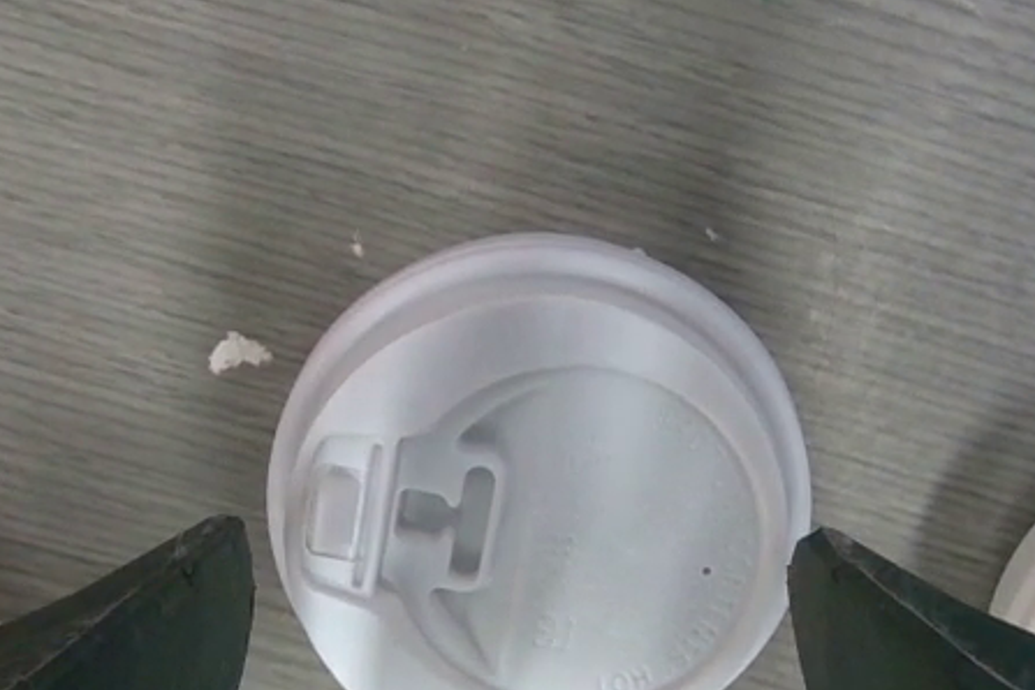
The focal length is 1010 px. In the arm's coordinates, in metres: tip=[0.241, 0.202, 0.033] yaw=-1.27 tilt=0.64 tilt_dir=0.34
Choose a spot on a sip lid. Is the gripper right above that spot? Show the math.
Sip lid: at (542, 498)
Going straight down, the gripper lands at: (521, 531)
Error right in the picture ≈ 0.004 m
Error up in the picture ≈ 0.005 m
Picture right, in the arm's axes = (cos(yaw), sin(yaw)) = (cos(-1.27), sin(-1.27)) = (0.296, -0.955)
Picture up, in the arm's axes = (-sin(yaw), cos(yaw)) = (0.955, 0.296)
Move = error right × picture right + error up × picture up = 0.004 × (0.296, -0.955) + 0.005 × (0.955, 0.296) = (0.006, -0.002) m
New position = tip + move = (0.241, 0.202) + (0.006, -0.002) = (0.247, 0.200) m
Distance to move = √(0.006² + (-0.002)²) = 0.006 m
Lined up (within 0.02 m)? 0.006 < 0.02, so yes
